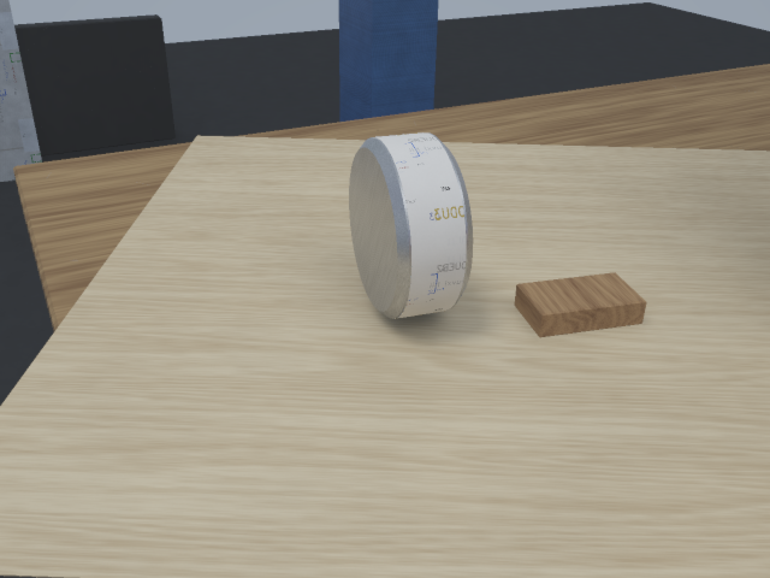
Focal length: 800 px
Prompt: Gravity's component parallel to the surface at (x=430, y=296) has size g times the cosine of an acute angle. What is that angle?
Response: 24°.

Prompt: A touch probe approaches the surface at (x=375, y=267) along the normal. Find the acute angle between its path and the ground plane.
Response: 0°.

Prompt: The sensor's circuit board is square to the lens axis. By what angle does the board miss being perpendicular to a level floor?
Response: 29°.

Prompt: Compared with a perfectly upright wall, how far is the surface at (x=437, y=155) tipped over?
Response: 69°.

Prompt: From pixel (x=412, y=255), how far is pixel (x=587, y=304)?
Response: 0.094 m.

